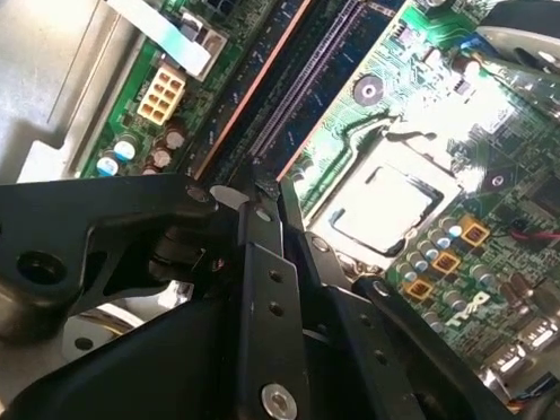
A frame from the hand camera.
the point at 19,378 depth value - 6 centimetres.
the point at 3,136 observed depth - 18 centimetres.
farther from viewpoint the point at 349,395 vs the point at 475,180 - The point at 475,180.
